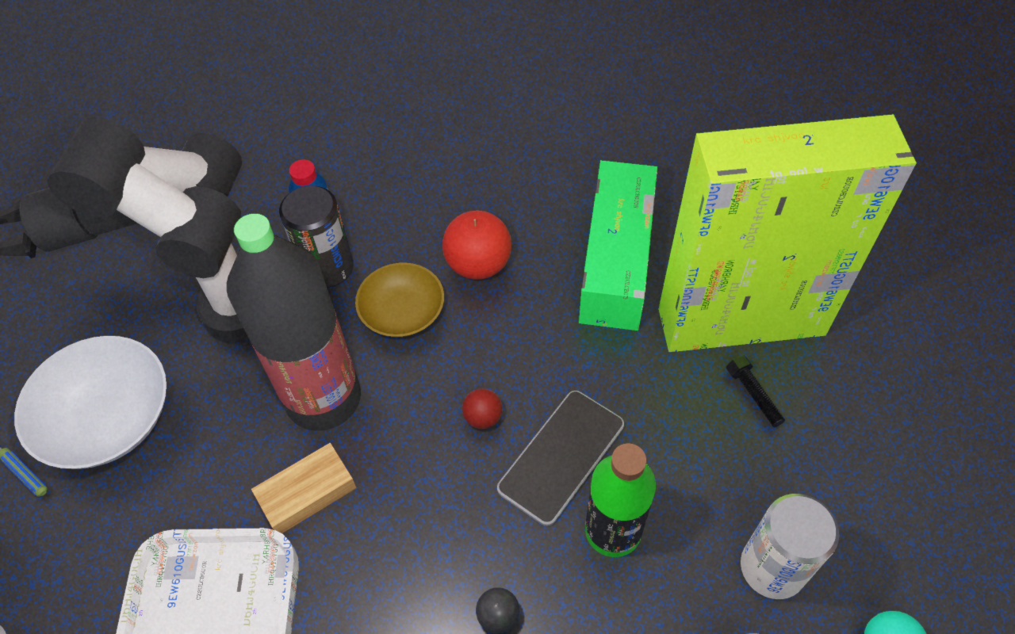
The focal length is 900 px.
* **depth reading for the box at (x=778, y=228):** 87.4 centimeters
* **the bolt at (x=754, y=389) depth estimate:** 100.9 centimeters
* **camera-to-bowl at (x=400, y=299) distance:** 110.2 centimeters
* **lens-to-surface at (x=338, y=300) distance:** 110.8 centimeters
* **the can at (x=789, y=546) camera distance:** 80.7 centimeters
* **the surface at (x=555, y=263) z distance from camera:** 113.1 centimeters
* **the surface at (x=983, y=624) distance from viewpoint:** 88.5 centimeters
* **3D dist the bowl at (x=400, y=299) to the bolt at (x=754, y=389):** 42.9 centimeters
